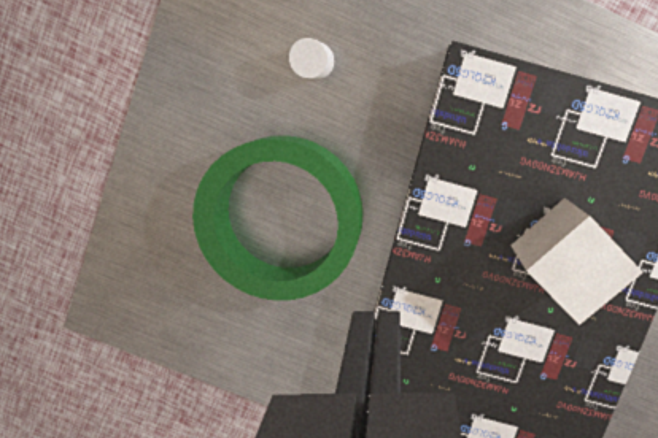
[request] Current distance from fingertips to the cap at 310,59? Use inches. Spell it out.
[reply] Seven inches.
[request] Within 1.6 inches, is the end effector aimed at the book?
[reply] No.
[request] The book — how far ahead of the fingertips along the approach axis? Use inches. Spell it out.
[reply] Six inches.
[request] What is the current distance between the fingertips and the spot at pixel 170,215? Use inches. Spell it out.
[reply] Nine inches.
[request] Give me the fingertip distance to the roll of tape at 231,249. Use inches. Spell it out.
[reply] Eight inches.
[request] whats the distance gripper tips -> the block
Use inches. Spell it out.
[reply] Six inches.
